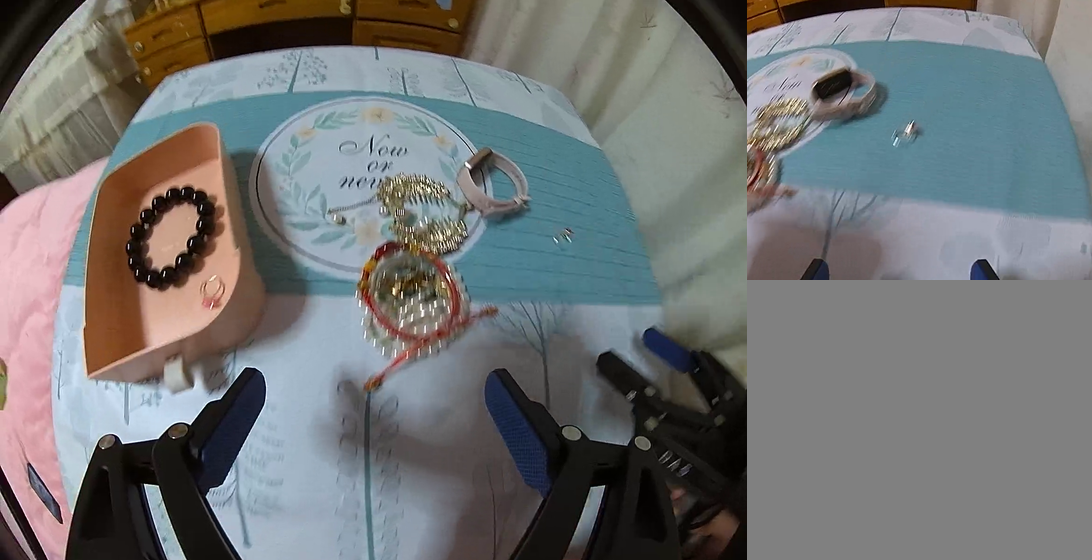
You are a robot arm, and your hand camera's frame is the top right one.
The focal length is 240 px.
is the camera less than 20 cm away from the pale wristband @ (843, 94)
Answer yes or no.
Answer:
no
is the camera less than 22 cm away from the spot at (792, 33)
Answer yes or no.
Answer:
no
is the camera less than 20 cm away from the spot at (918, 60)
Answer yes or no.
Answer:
no
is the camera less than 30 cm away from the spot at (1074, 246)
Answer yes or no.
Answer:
yes
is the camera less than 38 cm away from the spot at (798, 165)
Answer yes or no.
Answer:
yes
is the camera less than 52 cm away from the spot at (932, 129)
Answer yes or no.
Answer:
yes
